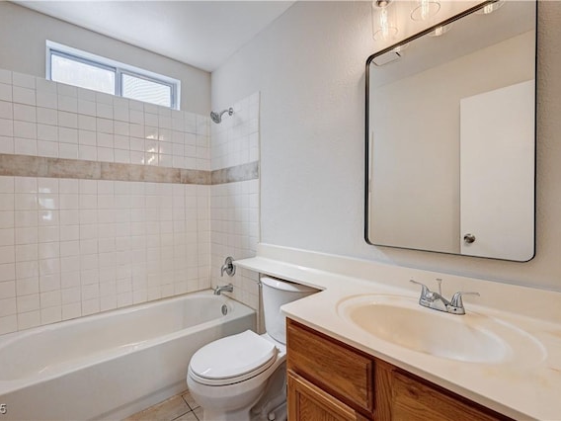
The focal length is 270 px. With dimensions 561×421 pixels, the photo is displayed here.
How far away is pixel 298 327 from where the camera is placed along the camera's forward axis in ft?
3.43

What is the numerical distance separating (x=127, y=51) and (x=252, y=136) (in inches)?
50.5

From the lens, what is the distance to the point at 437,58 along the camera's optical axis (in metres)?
1.20

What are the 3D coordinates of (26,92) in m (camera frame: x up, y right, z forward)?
(0.81, -1.74, 1.75)

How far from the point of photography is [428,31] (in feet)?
3.98

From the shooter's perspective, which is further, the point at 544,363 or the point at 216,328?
the point at 216,328

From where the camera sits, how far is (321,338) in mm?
958

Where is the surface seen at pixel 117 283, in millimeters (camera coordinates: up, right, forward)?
(-594, -1339, 2128)

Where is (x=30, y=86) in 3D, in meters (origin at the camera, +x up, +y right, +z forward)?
(0.85, -1.73, 1.76)

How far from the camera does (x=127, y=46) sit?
2.18 metres

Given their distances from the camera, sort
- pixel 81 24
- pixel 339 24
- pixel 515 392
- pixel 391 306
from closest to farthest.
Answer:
1. pixel 515 392
2. pixel 391 306
3. pixel 339 24
4. pixel 81 24

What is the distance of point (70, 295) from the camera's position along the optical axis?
192cm

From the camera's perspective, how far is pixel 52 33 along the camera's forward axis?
1.85 m

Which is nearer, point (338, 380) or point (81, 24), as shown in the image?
point (338, 380)

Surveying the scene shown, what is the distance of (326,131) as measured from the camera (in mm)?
1617

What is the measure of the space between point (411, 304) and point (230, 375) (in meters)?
0.88

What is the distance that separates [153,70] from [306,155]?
1671 mm

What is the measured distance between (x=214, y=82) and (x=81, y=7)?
1.13m

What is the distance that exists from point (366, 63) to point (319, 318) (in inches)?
49.7

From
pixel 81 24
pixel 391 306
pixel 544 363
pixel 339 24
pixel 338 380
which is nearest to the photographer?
pixel 544 363

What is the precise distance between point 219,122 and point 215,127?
0.15 meters

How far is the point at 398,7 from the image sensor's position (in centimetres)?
131

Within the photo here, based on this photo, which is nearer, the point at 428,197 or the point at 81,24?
the point at 428,197
